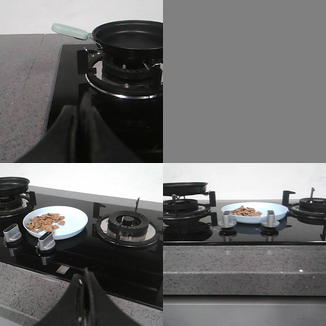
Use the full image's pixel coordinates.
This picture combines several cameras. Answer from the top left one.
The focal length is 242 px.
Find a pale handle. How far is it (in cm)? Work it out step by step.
Location: (69, 30)
Edge pixels: (51, 26), (87, 36)
Span in pixels = √((87 − 51)² + (36 − 26)²) = 37 px
Physical span ≈ 6.3 cm
Distance = focal length × physical span / span in pixels = 242 × 6.3 / 37 = 41.2 cm
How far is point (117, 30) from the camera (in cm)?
51.8
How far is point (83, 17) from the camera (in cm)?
71.1
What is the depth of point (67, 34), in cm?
40.3
